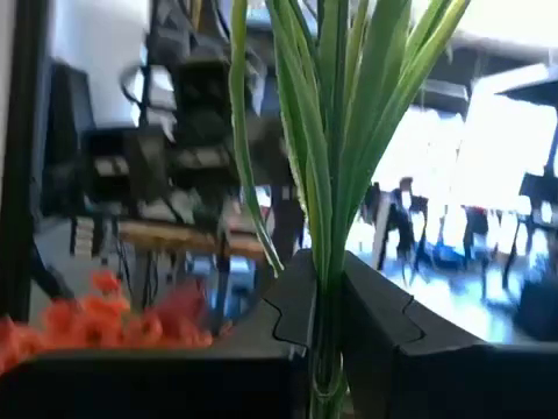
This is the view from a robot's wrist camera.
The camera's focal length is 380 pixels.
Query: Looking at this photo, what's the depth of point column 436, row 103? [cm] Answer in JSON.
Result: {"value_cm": 425.5}
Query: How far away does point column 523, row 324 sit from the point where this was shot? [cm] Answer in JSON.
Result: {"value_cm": 336.0}
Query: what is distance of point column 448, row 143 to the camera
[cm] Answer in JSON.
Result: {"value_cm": 428.6}
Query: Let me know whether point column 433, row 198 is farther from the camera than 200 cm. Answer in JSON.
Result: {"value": true}
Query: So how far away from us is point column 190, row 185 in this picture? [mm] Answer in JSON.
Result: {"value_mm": 313}
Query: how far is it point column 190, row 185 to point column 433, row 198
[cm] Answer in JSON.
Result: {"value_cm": 447.7}
